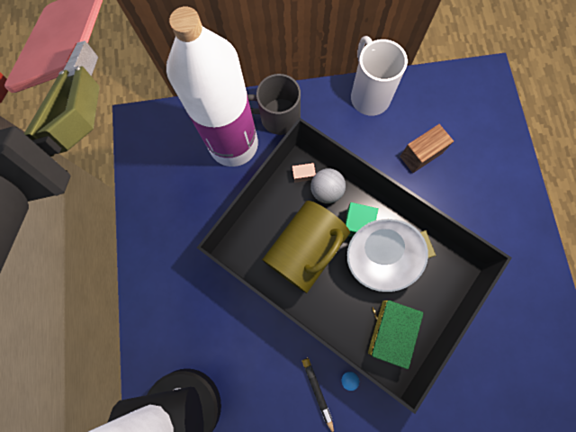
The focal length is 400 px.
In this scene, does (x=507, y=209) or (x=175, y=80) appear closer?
(x=175, y=80)

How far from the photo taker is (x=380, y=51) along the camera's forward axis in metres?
0.646

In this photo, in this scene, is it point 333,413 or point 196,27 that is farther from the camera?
point 333,413

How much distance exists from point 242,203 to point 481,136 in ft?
1.422

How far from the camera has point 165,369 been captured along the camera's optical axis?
624 millimetres

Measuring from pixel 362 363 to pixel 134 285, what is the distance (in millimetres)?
387

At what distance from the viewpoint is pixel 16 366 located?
27.36 inches

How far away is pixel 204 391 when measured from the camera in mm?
582

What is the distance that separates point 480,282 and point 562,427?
0.239 meters

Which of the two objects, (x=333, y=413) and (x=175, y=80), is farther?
(x=333, y=413)

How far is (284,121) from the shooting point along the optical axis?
2.167 feet

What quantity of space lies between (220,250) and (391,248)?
0.276m

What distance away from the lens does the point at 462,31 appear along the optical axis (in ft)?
5.012

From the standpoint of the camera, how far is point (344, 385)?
0.594 metres

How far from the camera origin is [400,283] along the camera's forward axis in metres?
0.600

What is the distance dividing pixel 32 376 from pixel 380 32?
112.7 cm

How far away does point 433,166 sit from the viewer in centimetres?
68.8

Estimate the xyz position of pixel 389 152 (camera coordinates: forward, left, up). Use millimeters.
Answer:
(697, -177, 111)

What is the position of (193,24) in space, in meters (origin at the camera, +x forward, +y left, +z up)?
(0.404, 0.096, 0.194)

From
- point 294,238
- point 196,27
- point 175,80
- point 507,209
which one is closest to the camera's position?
point 196,27

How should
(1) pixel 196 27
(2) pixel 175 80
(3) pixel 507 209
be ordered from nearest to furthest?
(1) pixel 196 27 < (2) pixel 175 80 < (3) pixel 507 209

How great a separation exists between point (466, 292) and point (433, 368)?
0.467 feet

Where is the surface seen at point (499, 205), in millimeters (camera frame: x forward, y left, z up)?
(670, -355, 17)
